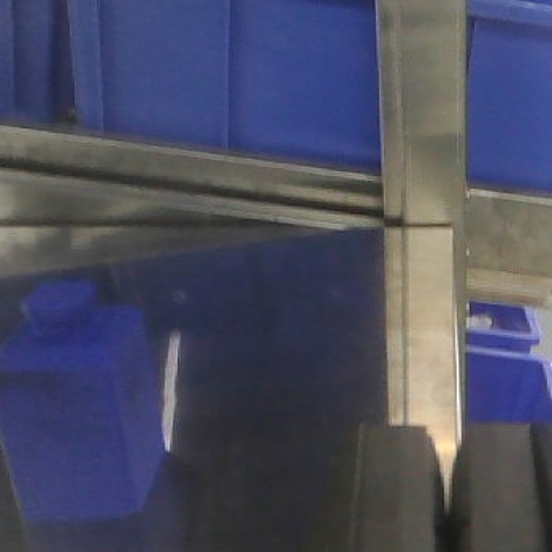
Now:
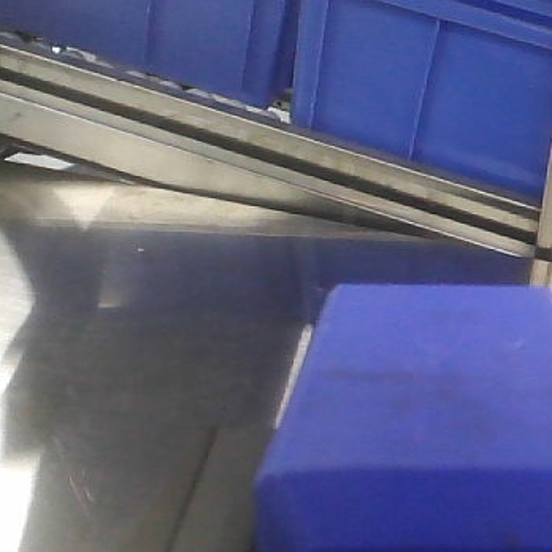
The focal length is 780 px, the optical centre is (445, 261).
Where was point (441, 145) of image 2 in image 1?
[260, 127]
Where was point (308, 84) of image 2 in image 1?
[90, 78]
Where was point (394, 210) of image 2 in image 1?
[217, 205]
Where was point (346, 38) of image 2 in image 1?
[126, 19]
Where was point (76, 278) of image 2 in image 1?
out of view
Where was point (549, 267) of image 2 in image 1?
[402, 234]
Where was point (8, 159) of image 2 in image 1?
out of view
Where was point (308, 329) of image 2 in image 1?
hidden
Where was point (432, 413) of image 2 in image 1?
out of view
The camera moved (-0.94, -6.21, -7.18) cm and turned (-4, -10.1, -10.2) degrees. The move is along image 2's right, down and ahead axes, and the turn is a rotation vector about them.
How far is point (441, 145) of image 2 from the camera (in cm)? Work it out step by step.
In image 1: (260, 127)
Lens distortion: small
With the camera's turn undone = (260, 127) rotated by (4, 10.1, 10.2) degrees = (429, 56)
Parallax in y = 56 - 145 = -89 px
Pixels from centre = 56 - 261 = -205 px
Depth = (focal length * move down - pixels from centre * move ahead) / parallax = (780 * (-6.21) - (-205) * (-7.18)) / (-89) = (-4843.8 - 1471.9) / (-89) = -6315.7 / (-89) = 71.0 cm
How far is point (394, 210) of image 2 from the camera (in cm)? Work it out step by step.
In image 1: (217, 205)
Lens distortion: small
With the camera's turn undone = (217, 205) rotated by (4, 10.1, 10.2) degrees = (376, 126)
Parallax in y = 126 - 210 = -84 px
Pixels from centre = 126 - 261 = -135 px
Depth = (focal length * move down - pixels from centre * move ahead) / parallax = (780 * (-6.21) - (-135) * (-7.18)) / (-84) = (-4843.8 - 969.3) / (-84) = -5813.1 / (-84) = 69.2 cm
